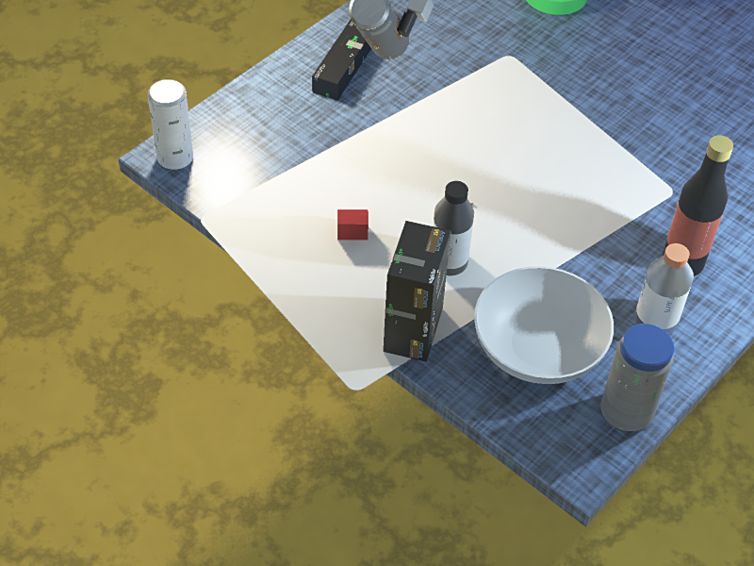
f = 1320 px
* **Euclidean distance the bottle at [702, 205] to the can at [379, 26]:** 1.6 feet.
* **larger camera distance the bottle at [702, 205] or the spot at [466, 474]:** The spot at [466, 474].
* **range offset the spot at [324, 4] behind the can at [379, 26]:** 6.1 feet.
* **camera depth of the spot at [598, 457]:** 5.4 feet.
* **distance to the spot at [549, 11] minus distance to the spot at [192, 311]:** -2.4 feet.
